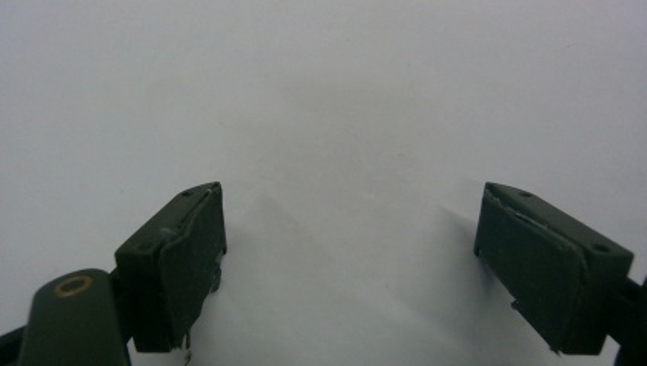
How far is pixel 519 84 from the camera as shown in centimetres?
14.7

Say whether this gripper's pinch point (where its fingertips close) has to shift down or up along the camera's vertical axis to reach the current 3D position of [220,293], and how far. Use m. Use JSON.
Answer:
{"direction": "down", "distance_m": 0.028}

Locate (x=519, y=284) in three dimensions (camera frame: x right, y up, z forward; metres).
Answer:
(0.045, -0.023, 0.075)

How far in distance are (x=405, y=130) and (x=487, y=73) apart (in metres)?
0.053

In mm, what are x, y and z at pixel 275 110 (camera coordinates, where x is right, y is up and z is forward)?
(-20, 30, 138)

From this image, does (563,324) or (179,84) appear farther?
(179,84)

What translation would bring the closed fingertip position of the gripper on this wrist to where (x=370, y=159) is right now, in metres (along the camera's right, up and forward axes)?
(0.009, 0.016, 0.016)

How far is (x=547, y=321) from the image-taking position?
6.7 centimetres

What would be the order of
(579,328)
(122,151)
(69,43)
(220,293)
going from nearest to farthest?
(579,328) < (220,293) < (122,151) < (69,43)

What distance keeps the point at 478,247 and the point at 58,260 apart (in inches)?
5.34

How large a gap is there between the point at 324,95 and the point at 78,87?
0.105 meters

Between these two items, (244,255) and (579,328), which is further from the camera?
(244,255)

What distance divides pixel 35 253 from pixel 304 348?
0.092 metres

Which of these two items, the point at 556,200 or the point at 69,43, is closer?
the point at 556,200

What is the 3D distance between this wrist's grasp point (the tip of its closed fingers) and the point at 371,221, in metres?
0.011

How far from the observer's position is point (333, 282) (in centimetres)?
10.6

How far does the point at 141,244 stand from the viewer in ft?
0.203

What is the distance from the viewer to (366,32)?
0.162 m

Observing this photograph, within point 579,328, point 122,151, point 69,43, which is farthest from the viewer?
point 69,43

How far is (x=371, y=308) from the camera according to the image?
103 millimetres

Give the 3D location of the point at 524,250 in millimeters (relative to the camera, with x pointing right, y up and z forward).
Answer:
(44, -15, 73)

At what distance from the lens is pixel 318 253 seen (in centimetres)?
11.0

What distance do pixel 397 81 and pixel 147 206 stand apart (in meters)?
0.113

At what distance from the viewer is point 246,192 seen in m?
0.120

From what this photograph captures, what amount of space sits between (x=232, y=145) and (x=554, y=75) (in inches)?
5.77

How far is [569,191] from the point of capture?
122 millimetres

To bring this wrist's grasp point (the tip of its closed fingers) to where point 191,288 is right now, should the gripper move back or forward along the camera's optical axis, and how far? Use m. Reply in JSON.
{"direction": "back", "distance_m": 0.041}
